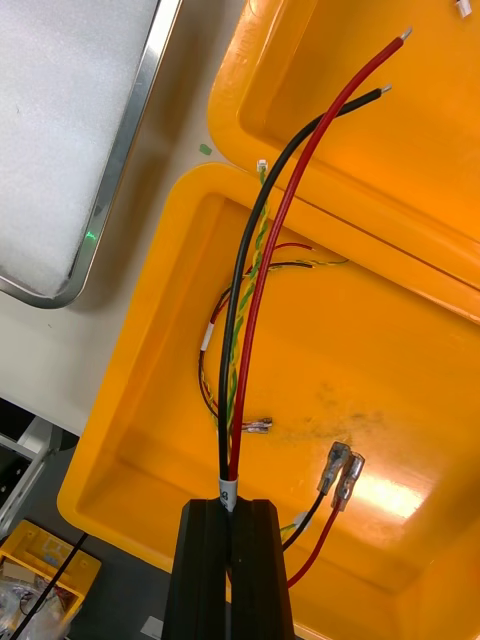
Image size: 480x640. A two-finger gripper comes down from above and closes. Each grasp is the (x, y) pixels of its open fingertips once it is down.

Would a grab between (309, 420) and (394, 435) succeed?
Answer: No

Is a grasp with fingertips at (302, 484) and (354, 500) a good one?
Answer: Yes

